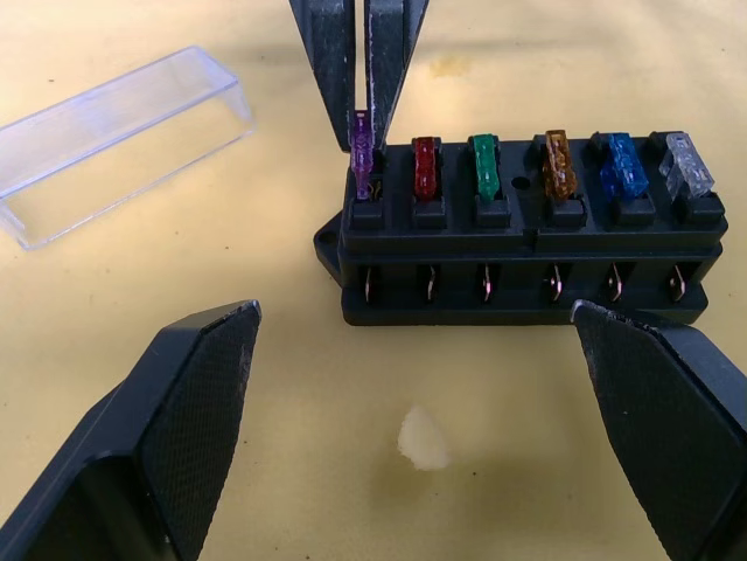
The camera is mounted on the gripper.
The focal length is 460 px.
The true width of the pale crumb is 0.4 inches.
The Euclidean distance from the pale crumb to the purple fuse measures 2.7 inches.
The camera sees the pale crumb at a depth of 4.3 inches.
